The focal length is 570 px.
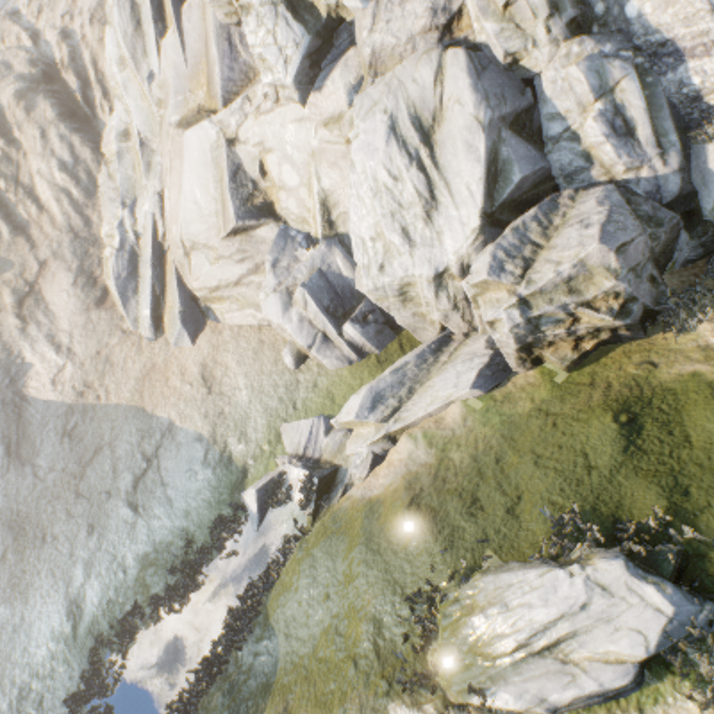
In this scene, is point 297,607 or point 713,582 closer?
point 713,582

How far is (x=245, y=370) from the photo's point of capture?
19.8 metres

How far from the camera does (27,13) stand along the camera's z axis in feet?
130

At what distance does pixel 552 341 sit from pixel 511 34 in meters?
6.72

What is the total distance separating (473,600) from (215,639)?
8.32 meters

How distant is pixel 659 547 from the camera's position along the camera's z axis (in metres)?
8.18

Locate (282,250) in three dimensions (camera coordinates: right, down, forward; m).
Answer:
(-2.42, -3.41, 18.36)

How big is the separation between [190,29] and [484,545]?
64.9ft

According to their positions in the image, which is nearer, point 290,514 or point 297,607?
point 297,607

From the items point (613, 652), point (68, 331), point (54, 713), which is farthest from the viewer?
point (68, 331)

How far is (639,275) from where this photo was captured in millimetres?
10745

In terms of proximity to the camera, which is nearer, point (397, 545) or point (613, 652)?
point (613, 652)

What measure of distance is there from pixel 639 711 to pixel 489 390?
6.70m

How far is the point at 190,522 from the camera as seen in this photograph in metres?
17.8

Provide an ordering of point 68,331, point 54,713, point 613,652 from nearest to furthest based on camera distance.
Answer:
point 613,652 → point 54,713 → point 68,331

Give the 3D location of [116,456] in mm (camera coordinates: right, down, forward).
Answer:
(-9152, 3782, 21297)

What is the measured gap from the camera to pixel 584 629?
8.14 meters

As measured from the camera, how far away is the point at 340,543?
1280cm

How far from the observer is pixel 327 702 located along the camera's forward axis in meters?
10.7

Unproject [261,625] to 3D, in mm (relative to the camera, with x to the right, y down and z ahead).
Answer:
(-2312, 6457, 13552)

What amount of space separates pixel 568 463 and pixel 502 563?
7.10ft

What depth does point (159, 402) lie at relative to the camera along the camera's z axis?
2143 centimetres

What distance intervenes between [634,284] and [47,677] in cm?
1987
